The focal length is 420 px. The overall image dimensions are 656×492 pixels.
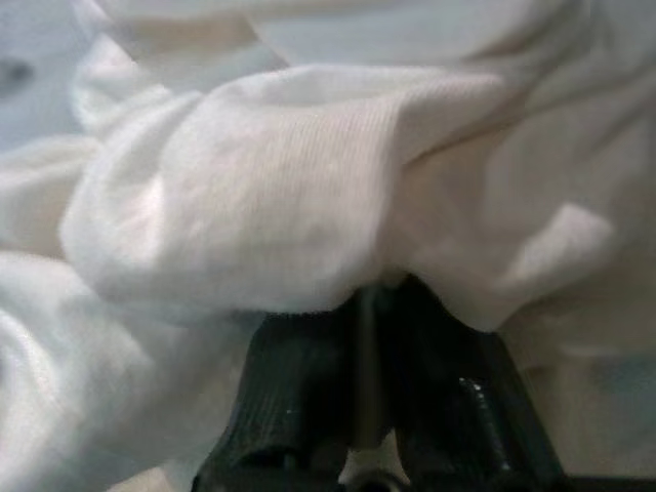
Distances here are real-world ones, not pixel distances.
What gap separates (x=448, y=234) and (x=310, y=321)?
0.024 meters

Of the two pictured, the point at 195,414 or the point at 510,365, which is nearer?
the point at 510,365

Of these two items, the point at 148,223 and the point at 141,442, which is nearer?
the point at 148,223

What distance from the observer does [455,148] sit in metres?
0.068

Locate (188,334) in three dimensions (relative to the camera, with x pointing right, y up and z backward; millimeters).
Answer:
(-26, -17, -76)

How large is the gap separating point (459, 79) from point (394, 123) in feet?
0.057

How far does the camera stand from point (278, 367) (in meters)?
0.056

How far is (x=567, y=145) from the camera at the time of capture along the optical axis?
7.3 cm

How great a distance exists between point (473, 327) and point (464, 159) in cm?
2.7

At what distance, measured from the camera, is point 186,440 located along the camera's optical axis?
83 millimetres

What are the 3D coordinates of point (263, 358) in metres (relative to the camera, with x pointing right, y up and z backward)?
(-0.009, -0.016, -0.057)

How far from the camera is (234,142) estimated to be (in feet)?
0.196

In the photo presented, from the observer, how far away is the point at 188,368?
7.8 centimetres

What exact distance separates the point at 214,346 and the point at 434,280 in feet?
0.138

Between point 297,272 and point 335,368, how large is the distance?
15mm

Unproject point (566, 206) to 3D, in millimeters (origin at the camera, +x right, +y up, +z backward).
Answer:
(40, 6, -69)

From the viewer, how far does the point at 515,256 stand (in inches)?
2.56

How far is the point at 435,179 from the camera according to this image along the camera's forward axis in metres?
0.064

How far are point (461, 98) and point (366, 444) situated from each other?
6.0cm

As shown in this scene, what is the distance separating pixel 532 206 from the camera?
69mm

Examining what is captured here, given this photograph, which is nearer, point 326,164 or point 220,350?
point 326,164
